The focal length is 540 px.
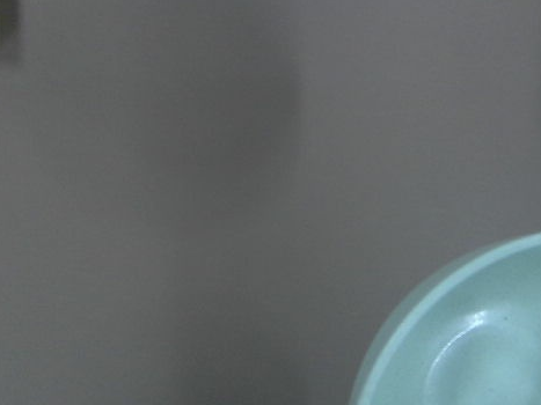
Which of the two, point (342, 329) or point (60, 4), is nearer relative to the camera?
point (60, 4)

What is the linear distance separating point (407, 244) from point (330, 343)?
8.0 centimetres

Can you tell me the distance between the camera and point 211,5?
306mm

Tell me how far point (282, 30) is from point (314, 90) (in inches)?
1.57

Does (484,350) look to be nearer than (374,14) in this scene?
Yes

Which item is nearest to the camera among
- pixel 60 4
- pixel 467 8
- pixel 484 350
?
pixel 484 350

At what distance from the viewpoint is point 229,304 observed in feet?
1.113

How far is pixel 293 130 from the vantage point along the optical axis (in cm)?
32.3

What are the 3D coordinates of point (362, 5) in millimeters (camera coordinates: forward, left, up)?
(313, -54, 118)

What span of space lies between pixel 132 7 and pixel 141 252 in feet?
0.464

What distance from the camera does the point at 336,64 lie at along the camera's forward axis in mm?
318

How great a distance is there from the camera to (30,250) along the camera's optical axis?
323 millimetres

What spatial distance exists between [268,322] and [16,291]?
148 millimetres

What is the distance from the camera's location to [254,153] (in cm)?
32.4

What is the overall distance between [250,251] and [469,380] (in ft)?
0.545

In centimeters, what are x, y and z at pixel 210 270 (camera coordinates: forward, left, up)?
(33.4, 3.6, -4.1)

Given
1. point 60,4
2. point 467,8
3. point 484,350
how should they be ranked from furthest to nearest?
point 467,8, point 60,4, point 484,350

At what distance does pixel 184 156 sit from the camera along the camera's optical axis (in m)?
0.321

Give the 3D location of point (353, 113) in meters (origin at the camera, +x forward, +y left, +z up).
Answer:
(0.325, -0.051, 0.054)

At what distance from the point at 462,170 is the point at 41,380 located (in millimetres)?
289

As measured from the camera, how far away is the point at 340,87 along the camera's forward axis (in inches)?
12.64

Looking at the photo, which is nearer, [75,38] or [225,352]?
[75,38]

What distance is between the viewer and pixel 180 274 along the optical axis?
1.092ft
